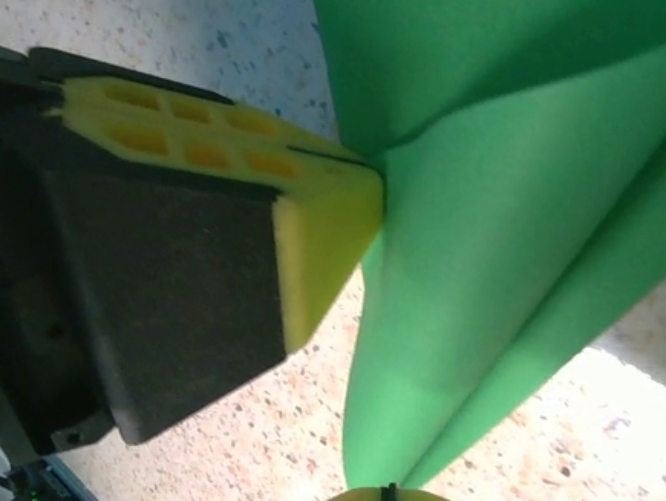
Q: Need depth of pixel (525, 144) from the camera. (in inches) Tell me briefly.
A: About 4.1 inches from the camera.
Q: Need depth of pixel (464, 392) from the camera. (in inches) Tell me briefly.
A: About 4.8 inches from the camera.
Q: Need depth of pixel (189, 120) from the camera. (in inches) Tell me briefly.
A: About 4.6 inches from the camera.
